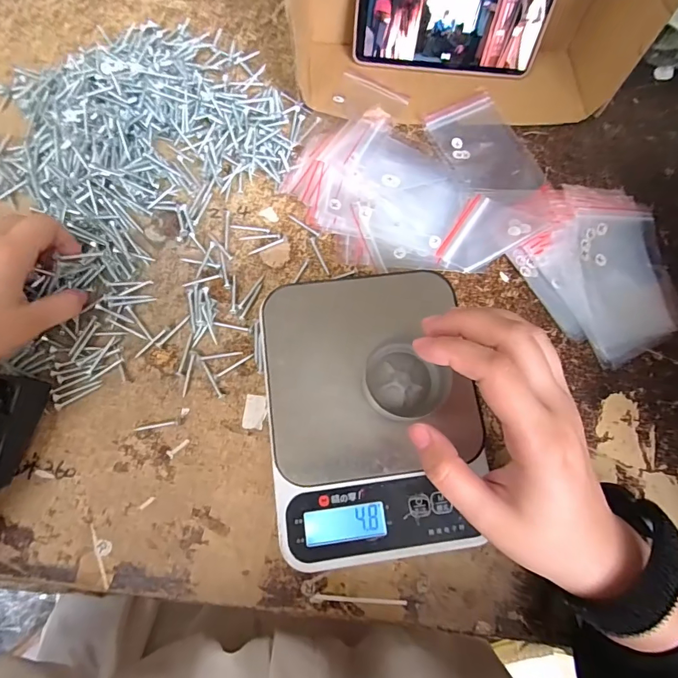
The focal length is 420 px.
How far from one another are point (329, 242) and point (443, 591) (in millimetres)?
272

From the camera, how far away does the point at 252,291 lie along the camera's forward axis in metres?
0.33

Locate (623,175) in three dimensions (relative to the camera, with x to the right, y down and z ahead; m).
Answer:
(0.260, -0.149, 0.383)

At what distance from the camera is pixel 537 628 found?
282 mm

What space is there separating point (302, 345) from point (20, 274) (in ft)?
0.61

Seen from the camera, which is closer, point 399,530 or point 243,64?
point 399,530

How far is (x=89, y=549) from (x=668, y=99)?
628 mm

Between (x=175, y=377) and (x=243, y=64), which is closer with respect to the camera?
(x=175, y=377)

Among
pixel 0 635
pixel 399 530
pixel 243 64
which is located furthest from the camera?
pixel 0 635

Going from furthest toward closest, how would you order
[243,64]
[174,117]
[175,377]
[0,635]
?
[0,635], [243,64], [174,117], [175,377]

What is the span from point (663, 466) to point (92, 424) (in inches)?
16.63

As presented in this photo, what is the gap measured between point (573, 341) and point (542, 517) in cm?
19.2

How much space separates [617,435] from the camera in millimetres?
318

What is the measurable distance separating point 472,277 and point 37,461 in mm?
354

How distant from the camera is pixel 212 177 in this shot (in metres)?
0.36

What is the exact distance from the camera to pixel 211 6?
41.5 cm

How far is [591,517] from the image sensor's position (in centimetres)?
19.8

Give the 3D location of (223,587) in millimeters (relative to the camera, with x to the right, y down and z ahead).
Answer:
(-77, 165, 278)

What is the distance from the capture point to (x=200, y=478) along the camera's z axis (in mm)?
296

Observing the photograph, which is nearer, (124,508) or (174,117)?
(124,508)

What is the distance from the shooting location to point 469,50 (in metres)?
0.38

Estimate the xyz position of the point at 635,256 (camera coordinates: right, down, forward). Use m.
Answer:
(0.251, -0.070, 0.354)

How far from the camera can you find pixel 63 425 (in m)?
0.30
